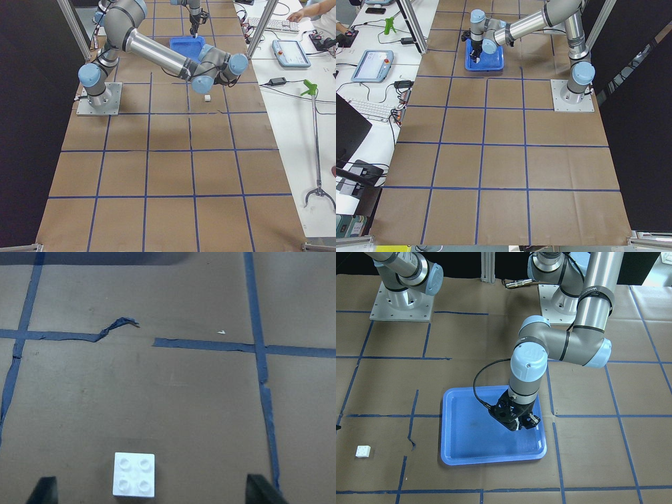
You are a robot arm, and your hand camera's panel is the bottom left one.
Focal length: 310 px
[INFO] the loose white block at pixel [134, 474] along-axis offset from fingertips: 7.7 cm
